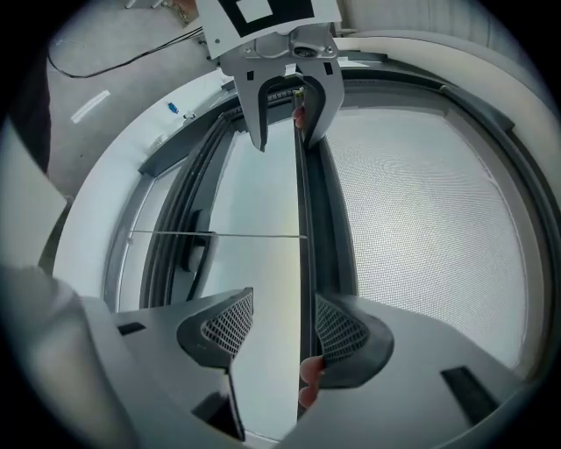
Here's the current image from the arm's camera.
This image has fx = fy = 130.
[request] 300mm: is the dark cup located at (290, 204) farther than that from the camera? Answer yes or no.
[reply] I can't answer that: there isn't a dark cup in the photo.
[request] Could you estimate how far the bar located at (302, 220) is from the camera in millimetres?
[reply] Looks like 114mm.
[request] hey which is further back, pixel (209, 179) or pixel (246, 254)
[reply] I think pixel (209, 179).
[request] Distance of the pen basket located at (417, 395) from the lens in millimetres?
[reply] I don't see a pen basket.
